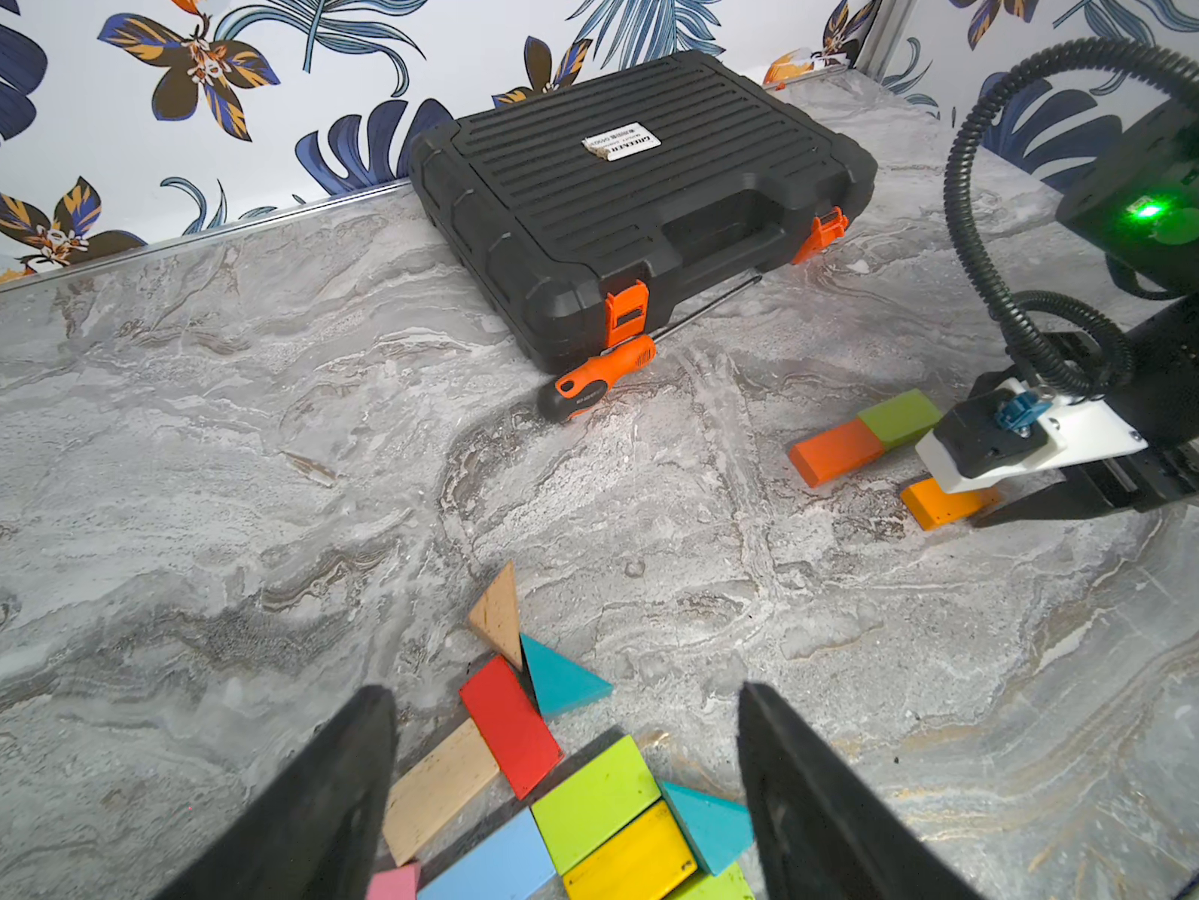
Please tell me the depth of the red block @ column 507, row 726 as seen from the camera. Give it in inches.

10.7 in

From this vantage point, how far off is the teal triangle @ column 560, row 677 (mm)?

281 mm

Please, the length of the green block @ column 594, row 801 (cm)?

6.0 cm

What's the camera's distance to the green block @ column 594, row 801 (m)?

0.255 m

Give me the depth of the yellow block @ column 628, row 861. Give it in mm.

243 mm

